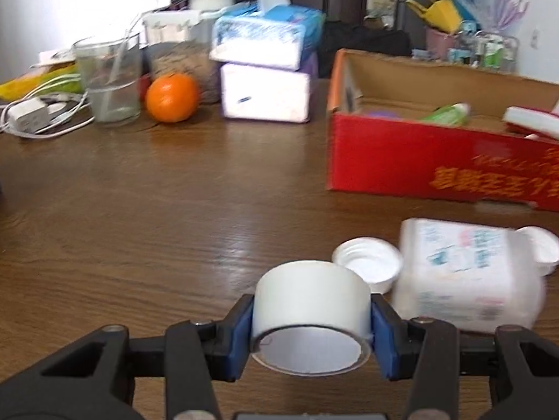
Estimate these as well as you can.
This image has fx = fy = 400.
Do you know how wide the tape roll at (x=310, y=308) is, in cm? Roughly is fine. 4 cm
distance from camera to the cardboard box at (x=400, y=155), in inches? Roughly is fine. 12 in
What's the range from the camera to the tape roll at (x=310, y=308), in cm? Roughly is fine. 12 cm
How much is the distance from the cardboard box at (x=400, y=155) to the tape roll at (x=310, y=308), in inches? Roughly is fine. 8 in
